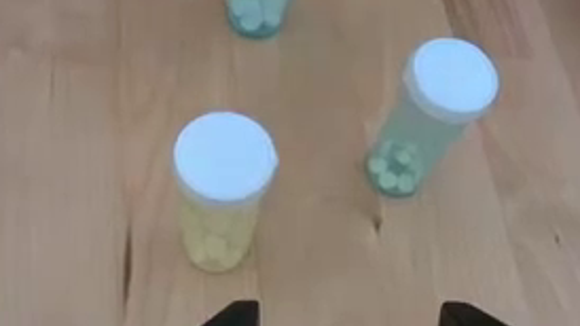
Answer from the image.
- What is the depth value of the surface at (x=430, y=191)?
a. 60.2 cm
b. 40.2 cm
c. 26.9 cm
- c.
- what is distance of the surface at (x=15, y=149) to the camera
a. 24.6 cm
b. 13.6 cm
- a.
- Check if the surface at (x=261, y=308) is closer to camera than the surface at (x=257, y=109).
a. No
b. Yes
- b.
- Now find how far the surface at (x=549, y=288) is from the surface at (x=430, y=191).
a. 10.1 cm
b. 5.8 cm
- b.
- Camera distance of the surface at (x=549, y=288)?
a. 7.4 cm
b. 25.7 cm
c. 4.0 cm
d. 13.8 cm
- b.
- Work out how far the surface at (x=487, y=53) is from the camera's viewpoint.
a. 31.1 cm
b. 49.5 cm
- a.
